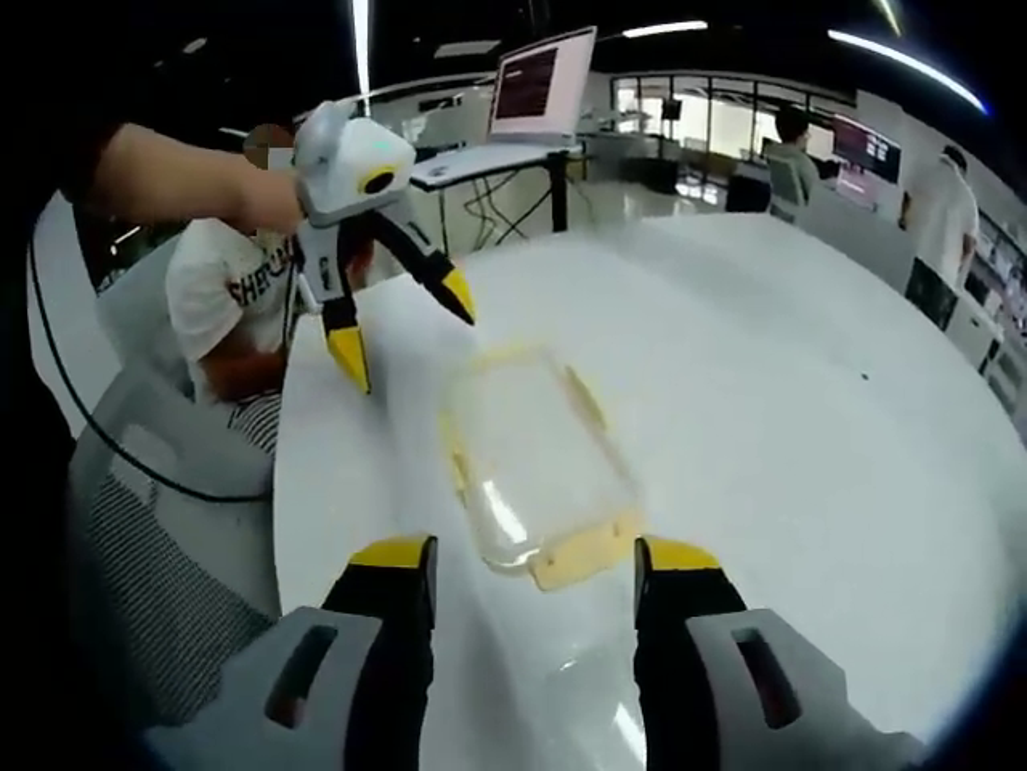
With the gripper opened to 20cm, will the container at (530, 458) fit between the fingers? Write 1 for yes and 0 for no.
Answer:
1
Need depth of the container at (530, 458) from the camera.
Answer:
approximately 23.1cm
